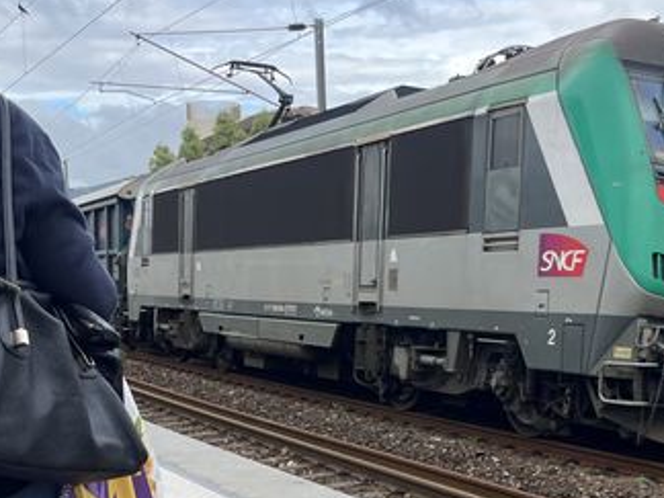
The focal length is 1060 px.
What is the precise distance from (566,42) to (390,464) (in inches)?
146

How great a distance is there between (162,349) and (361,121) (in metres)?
9.60

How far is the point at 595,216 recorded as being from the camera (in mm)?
8122

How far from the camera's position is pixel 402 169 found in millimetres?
10542

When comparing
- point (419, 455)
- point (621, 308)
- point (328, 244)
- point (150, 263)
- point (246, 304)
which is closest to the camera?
point (621, 308)

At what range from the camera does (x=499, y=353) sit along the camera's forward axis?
9.74 metres

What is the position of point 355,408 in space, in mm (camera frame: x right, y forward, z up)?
(271, 12148, -1836)

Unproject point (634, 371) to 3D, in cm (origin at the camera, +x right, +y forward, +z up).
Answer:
(227, 807, -93)

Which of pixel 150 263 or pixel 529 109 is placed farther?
pixel 150 263

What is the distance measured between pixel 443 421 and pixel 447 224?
217cm

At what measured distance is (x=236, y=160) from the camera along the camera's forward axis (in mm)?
14728

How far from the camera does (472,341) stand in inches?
386

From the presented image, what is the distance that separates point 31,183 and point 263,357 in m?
14.1

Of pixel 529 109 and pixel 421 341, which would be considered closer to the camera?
pixel 529 109

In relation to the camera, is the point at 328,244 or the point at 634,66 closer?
the point at 634,66

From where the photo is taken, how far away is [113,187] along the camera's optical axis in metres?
22.6

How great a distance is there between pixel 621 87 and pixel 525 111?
0.84 meters

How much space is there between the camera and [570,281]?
8.34 m

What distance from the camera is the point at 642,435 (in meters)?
8.44

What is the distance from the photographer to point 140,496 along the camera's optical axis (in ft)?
6.08

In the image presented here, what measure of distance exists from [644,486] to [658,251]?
1726 mm

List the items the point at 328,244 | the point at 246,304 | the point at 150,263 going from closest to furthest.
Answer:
1. the point at 328,244
2. the point at 246,304
3. the point at 150,263

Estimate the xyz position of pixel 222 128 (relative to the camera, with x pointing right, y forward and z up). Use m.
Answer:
(-5.09, 49.34, 5.59)
